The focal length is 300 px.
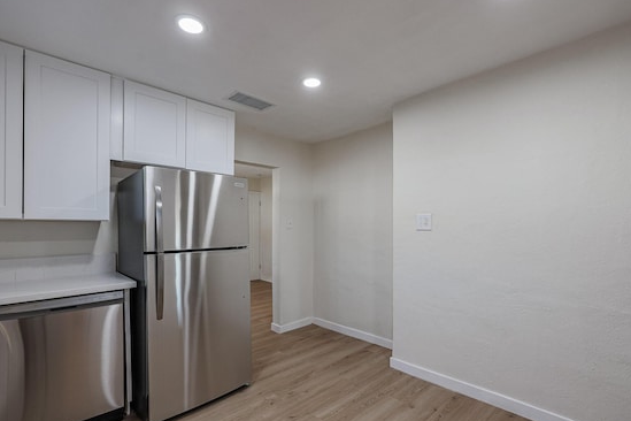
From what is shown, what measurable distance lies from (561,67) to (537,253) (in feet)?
3.96

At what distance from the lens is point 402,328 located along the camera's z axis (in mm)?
2682

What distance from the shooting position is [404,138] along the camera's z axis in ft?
8.99

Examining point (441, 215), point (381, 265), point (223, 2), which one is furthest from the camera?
point (381, 265)

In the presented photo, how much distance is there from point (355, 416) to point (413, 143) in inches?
87.1

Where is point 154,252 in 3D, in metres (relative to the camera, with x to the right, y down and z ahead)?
(-1.06, 0.28, 1.95)

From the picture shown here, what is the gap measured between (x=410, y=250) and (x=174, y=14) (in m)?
2.36

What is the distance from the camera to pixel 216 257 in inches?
88.5

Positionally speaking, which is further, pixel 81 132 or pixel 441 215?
pixel 441 215

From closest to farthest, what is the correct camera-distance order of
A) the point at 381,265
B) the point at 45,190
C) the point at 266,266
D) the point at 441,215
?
the point at 45,190 → the point at 441,215 → the point at 381,265 → the point at 266,266

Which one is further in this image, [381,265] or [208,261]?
[381,265]

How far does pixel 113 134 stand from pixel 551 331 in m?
3.34

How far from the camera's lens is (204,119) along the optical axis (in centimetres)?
270

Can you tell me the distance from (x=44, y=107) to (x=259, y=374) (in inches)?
101

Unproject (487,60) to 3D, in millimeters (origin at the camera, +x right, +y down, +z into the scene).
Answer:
(1193, -1031, 2123)

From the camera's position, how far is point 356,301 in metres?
3.55

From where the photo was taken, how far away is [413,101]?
2692mm

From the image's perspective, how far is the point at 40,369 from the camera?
5.41 feet

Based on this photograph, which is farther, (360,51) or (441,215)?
(441,215)

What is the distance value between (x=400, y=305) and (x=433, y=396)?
0.73 metres

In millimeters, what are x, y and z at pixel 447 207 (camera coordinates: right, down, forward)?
(1075, -16, 2445)

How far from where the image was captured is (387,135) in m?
3.34

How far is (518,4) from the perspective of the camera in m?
1.60
